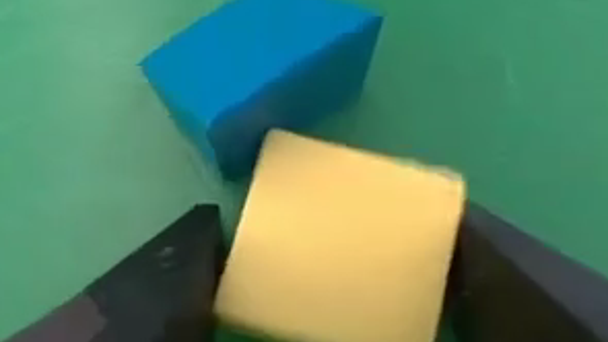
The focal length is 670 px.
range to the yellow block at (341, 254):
9 cm
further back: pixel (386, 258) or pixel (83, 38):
pixel (83, 38)
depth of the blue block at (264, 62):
9 cm
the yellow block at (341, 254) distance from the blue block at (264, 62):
3 cm
